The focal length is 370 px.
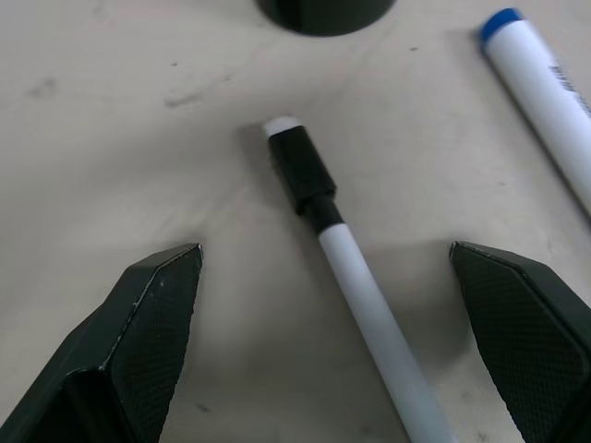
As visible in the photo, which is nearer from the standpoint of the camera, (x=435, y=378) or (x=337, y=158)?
(x=435, y=378)

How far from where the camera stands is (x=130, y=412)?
6.1 cm

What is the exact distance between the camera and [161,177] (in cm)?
11.5

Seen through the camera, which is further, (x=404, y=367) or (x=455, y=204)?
(x=455, y=204)

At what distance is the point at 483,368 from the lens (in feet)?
0.29

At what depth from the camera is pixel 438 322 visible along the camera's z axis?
9.4 cm

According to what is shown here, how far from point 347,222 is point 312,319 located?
0.095 ft

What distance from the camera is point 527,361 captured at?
0.221 feet

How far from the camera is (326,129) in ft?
0.39

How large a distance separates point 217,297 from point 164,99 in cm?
7.3

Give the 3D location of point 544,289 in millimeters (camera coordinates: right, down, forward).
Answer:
(46, 12, 66)

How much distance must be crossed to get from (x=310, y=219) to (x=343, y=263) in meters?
0.02

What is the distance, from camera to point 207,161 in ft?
0.38

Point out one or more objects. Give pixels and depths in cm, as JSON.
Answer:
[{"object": "black-capped marker", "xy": [355, 276], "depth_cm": 9.1}]

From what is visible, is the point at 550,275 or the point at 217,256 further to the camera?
the point at 217,256

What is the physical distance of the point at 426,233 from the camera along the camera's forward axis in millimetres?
103

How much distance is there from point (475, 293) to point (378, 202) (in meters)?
0.04

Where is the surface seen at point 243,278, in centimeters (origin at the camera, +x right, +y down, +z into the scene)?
(-1.4, 1.5, 10.0)
